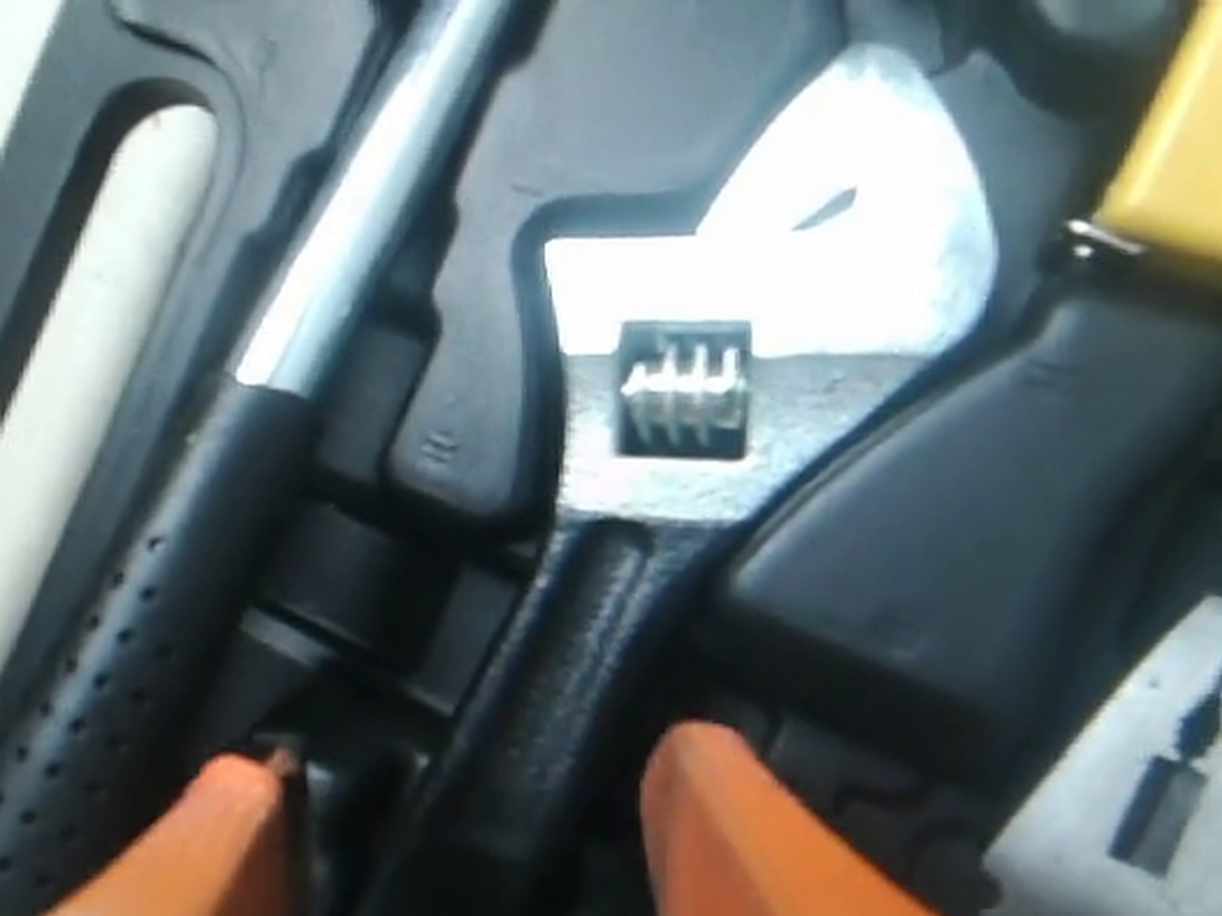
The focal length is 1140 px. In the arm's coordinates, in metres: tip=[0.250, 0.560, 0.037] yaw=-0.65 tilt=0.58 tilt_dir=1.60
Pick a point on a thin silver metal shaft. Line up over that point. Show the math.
Thin silver metal shaft: pixel (432, 82)
Where the gripper would land: (535, 792)
Error right in the image ~ -0.016 m
Error up in the image ~ 0.088 m
Image right, in the arm's axes = (cos(yaw), sin(yaw)) = (cos(-0.65), sin(-0.65)) = (0.796, -0.605)
Image up, in the arm's axes = (-sin(yaw), cos(yaw)) = (0.605, 0.796)
Move = error right * image right + error up * image up = -0.016 * (0.796, -0.605) + 0.088 * (0.605, 0.796) = (0.041, 0.080) m
Target = tip + move = (0.250, 0.560) + (0.041, 0.080) = (0.291, 0.640) m
Distance to move = sqrt(0.041**2 + 0.080**2) = 0.090 m
Lined up to begin with (within 0.02 m)? 0.090 >= 0.02, so no
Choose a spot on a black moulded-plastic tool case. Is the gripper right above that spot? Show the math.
Black moulded-plastic tool case: pixel (627, 105)
Where the gripper would land: (535, 792)
Error right in the image ~ 0.009 m
Error up in the image ~ 0.084 m
Image right, in the arm's axes = (cos(yaw), sin(yaw)) = (cos(-0.65), sin(-0.65)) = (0.796, -0.605)
Image up, in the arm's axes = (-sin(yaw), cos(yaw)) = (0.605, 0.796)
Move = error right * image right + error up * image up = 0.009 * (0.796, -0.605) + 0.084 * (0.605, 0.796) = (0.058, 0.061) m
Target = tip + move = (0.250, 0.560) + (0.058, 0.061) = (0.308, 0.621) m
Distance to move = sqrt(0.058**2 + 0.061**2) = 0.084 m
Lined up (within 0.02 m)? 0.084 >= 0.02, so no
